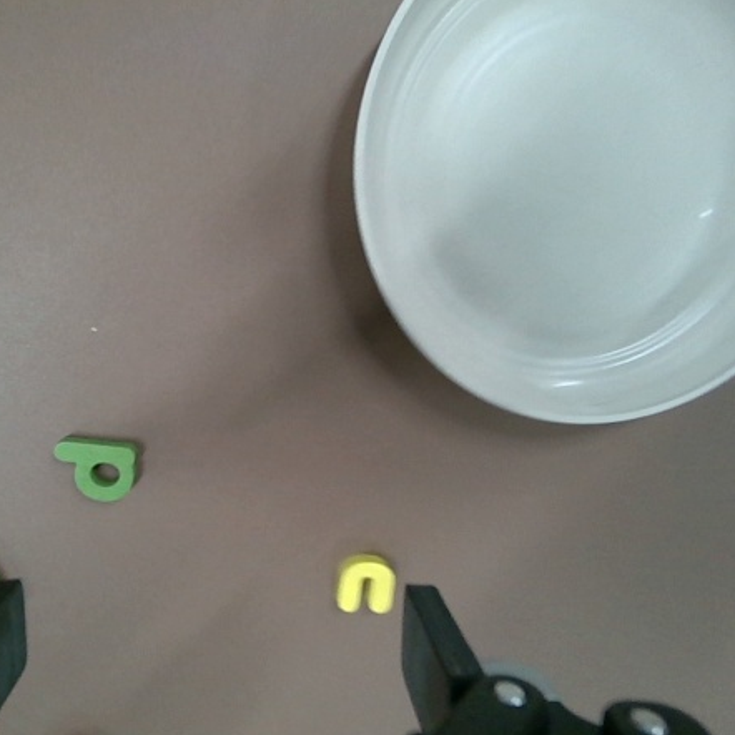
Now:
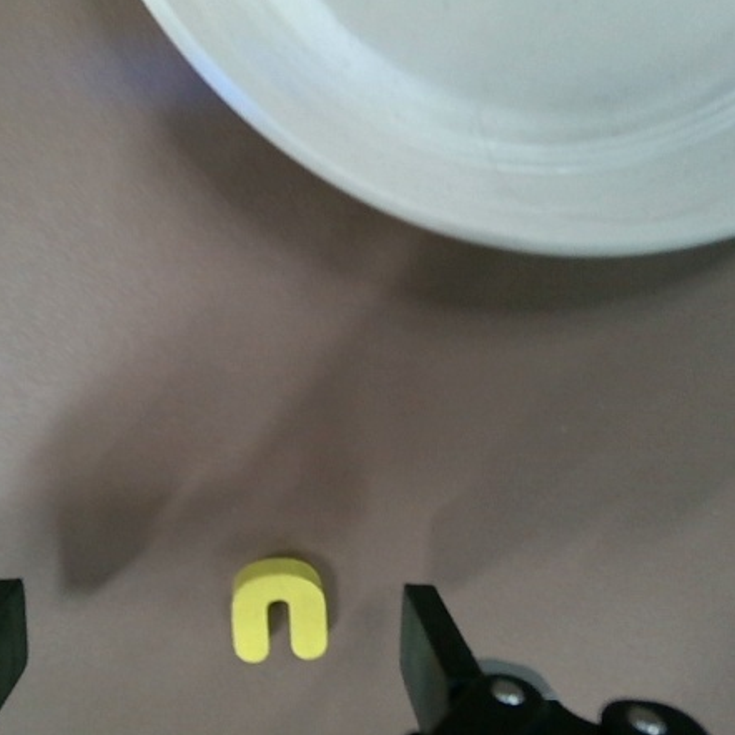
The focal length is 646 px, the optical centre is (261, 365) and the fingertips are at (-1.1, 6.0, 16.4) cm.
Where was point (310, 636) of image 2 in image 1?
[382, 599]
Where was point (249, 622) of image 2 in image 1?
[350, 588]
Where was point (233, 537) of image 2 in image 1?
[344, 539]
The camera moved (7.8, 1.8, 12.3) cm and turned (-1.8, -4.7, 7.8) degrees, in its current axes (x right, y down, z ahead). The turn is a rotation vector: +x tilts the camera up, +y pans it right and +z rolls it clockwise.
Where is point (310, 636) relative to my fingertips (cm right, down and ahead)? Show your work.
In image 1: (382, 599)
Lens distortion: small
Corrected for the turn = (382, 599) rotated by (1.8, 4.7, -7.8) degrees = (466, 559)
Shift in x = 466 − 310 = 156 px
Pixels from centre = 466 − 261 = 205 px
Depth = (focal length × move right − pixels from centre × move ahead) ÷ shift = (646 × 7.8 − 205 × 12.3) ÷ 156 = (5038.8 − 2521.5) ÷ 156 = 2517.3 ÷ 156 = 16.1 cm
Right of the camera = (x − centre x) × depth ÷ focal length = (310 − 261) × 16.1 ÷ 646 = 1.2 cm
Down from the camera = (y − centre y) × depth ÷ focal length = (636 − 365) × 16.1 ÷ 646 = 6.8 cm
From the fingertips = (right, down, depth) − fingertips = (1.2, 6.8, 16.1) − (-1.1, 6.0, 16.4) = (2.3, 0.8, -0.3) cm
Is that point where the fingertips would close? maybe
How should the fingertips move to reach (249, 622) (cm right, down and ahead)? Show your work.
In image 1: (350, 588)
Lens distortion: small
Corrected for the turn = (350, 588) rotated by (1.8, 4.7, -7.8) degrees = (432, 551)
Shift in x = 432 − 249 = 183 px
Pixels from centre = 432 − 261 = 171 px
Depth = (focal length × move right − pixels from centre × move ahead) ÷ shift = (646 × 7.8 − 171 × 12.3) ÷ 183 = (5038.8 − 2103.3) ÷ 183 = 2935.5 ÷ 183 = 16.0 cm
Right of the camera = (x − centre x) × depth ÷ focal length = (249 − 261) × 16.0 ÷ 646 = -0.3 cm
Down from the camera = (y − centre y) × depth ÷ focal length = (622 − 365) × 16.0 ÷ 646 = 6.4 cm
From the fingertips = (right, down, depth) − fingertips = (-0.3, 6.4, 16.0) − (-1.1, 6.0, 16.4) = (0.8, 0.4, -0.4) cm
Is that point where the fingertips would close? yes
